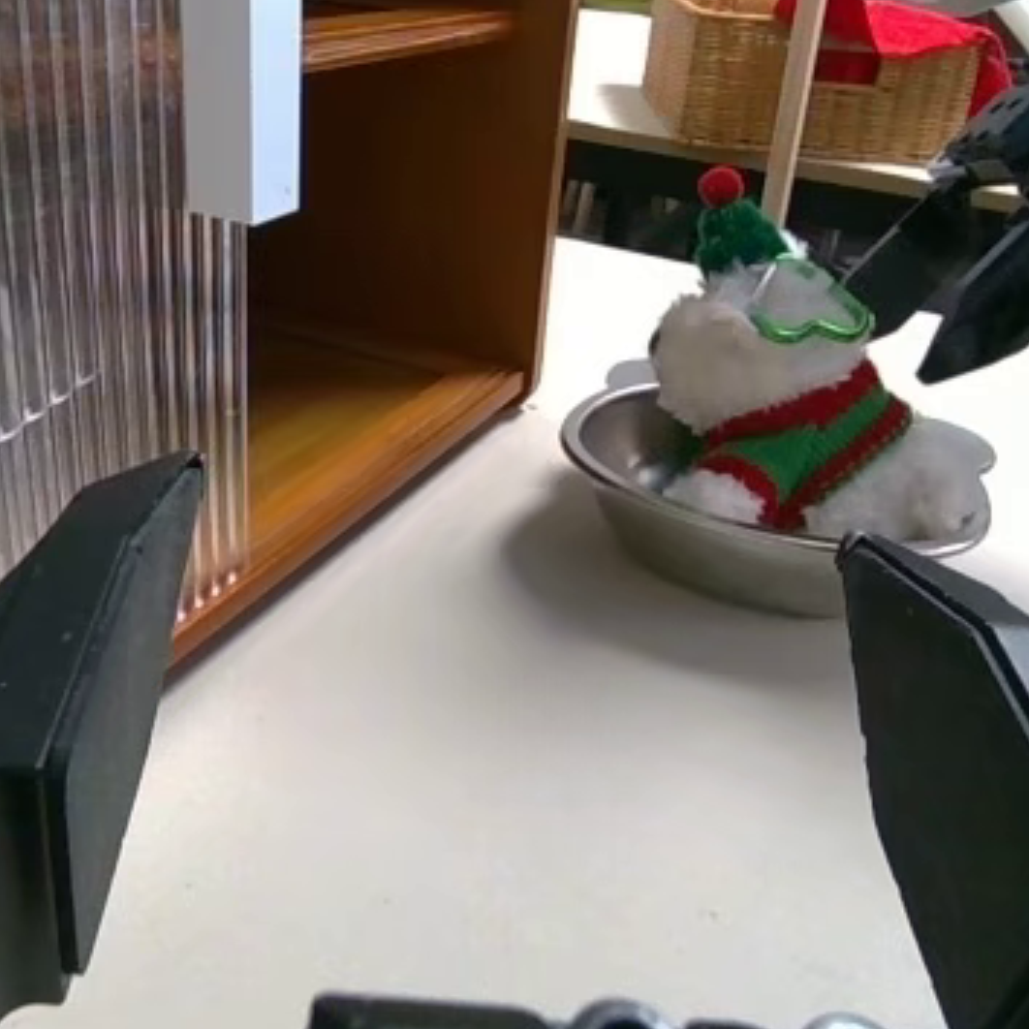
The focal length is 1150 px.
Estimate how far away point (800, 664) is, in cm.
35.9
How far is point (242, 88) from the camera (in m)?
0.261
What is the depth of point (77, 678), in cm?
7.2
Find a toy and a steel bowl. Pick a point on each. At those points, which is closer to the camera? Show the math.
Toy: at (765, 370), depth ~ 36.6 cm
Steel bowl: at (623, 443), depth ~ 42.3 cm
Depths: 36.6 < 42.3
Closer to the camera: toy
